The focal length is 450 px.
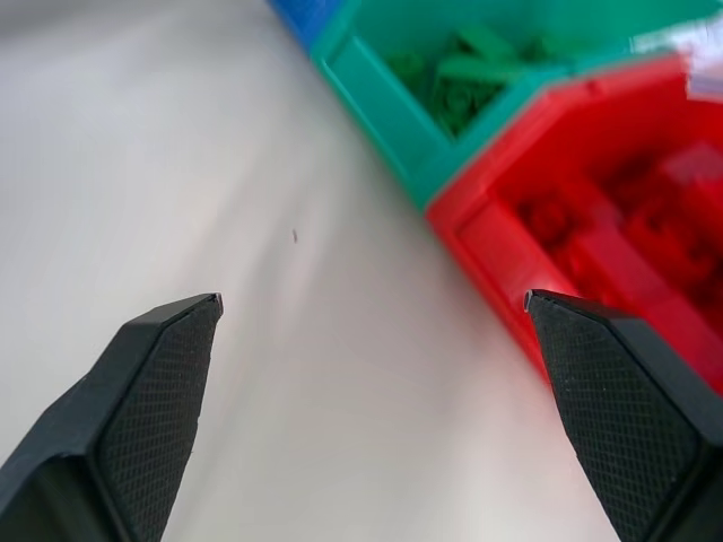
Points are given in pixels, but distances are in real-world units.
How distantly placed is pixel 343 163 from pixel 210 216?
77 millimetres

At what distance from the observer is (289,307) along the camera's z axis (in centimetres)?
19.6

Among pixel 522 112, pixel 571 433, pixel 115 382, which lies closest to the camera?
pixel 115 382

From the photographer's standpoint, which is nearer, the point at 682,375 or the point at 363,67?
the point at 682,375

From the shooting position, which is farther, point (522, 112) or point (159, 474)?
point (522, 112)

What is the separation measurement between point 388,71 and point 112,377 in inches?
7.52

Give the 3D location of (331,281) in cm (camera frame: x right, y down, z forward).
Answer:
(-1.1, 0.5, 20.4)

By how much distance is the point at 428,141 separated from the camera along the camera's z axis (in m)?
0.194

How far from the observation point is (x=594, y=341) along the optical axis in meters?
0.076

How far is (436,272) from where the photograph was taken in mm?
208

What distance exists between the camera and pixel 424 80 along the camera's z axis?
10.12 inches

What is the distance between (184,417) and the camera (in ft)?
0.258

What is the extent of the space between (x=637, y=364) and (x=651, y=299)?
0.115m

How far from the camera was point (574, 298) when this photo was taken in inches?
3.70

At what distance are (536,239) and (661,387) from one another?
0.126 m

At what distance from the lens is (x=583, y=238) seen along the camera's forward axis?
17.0 centimetres

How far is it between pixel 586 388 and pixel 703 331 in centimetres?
11.3

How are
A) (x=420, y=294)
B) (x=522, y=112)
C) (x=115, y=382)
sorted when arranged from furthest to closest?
(x=420, y=294) → (x=522, y=112) → (x=115, y=382)

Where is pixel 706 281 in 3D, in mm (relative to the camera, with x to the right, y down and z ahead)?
(136, 4, 171)

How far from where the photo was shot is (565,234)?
182 millimetres

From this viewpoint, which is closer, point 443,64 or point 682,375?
point 682,375

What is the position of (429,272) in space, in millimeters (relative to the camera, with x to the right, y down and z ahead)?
(34, 1, 208)

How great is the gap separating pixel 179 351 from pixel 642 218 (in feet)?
0.592
